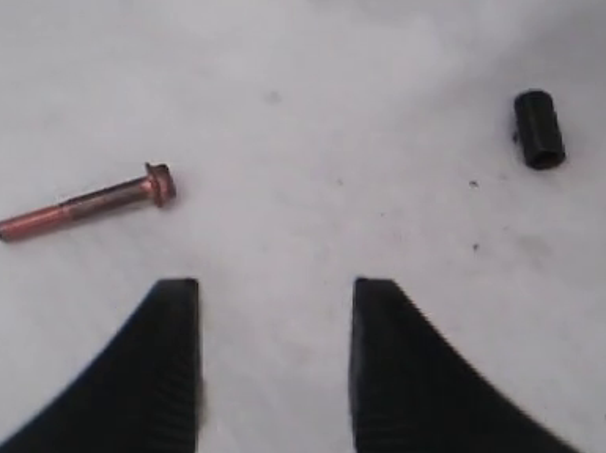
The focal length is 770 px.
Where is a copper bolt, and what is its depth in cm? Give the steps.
Pixel: (158, 187)
Opposite edges: (9, 242), (172, 178)
Span in pixels = sqrt((172 - 9)^2 + (242 - 178)^2) = 175 px
True span ≈ 7.1 cm
Depth = focal length * true span / span in pixels = 770 * 7.1 / 175 = 31.2 cm
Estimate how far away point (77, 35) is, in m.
0.391
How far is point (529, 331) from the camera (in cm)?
31.3
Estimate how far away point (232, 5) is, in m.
0.410
